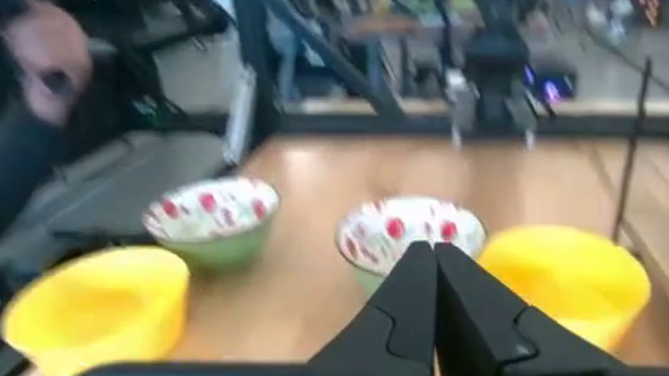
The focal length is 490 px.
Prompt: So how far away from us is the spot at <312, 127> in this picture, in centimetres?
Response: 92.6

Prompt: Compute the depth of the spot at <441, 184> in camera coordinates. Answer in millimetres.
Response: 658

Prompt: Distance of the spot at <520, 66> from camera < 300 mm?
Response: No

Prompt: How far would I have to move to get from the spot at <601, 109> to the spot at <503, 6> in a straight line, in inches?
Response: 10.7

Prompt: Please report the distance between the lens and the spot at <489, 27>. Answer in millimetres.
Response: 657

